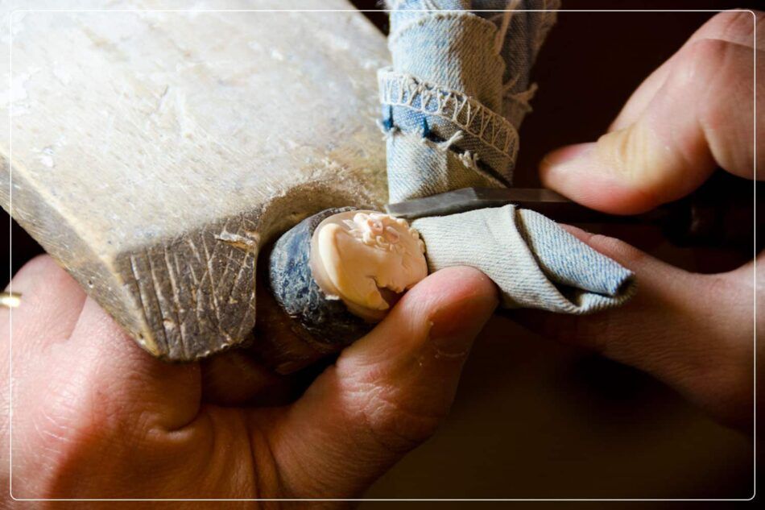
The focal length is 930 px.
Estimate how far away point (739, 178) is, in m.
0.234
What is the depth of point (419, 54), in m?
0.244
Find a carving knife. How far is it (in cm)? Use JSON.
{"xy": [671, 218], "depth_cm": 23.7}
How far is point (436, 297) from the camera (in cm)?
21.6
